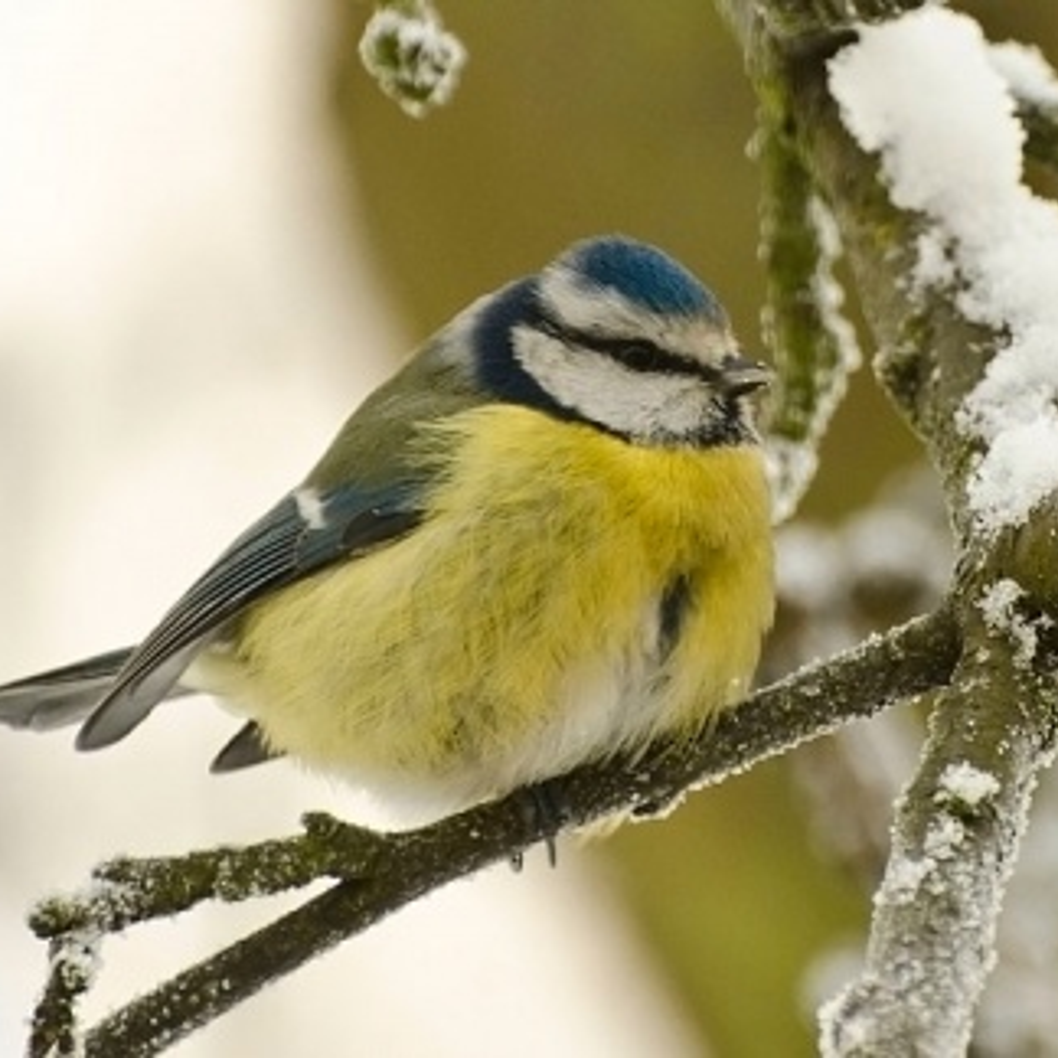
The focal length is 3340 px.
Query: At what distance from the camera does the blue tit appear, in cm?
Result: About 39.3 centimetres
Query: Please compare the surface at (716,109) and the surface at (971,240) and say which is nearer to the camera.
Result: The surface at (971,240)
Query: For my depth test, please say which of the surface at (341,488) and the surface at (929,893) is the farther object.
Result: The surface at (341,488)
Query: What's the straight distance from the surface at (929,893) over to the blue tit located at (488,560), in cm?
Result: About 11.8 centimetres
